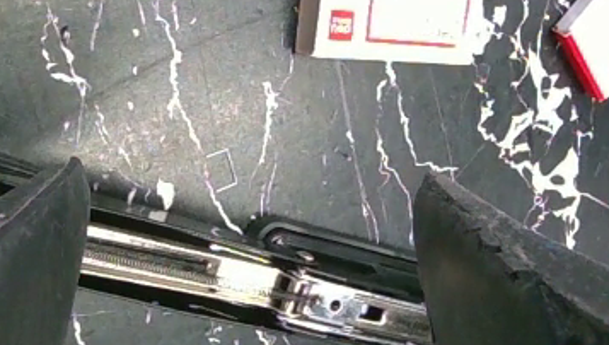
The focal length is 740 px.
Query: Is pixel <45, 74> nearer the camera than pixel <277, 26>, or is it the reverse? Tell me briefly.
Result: Should be pixel <45, 74>.
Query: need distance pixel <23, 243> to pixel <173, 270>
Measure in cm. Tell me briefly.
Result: About 10.1 centimetres, straight-line.
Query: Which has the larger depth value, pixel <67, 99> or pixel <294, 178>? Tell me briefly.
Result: Looks like pixel <294, 178>.
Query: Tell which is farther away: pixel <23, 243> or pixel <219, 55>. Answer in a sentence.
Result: Pixel <219, 55> is the farther one.
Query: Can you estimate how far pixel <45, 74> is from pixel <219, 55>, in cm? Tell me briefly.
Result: Close to 5.4 centimetres.
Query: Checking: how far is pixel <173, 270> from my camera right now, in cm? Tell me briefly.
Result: About 20.8 centimetres.
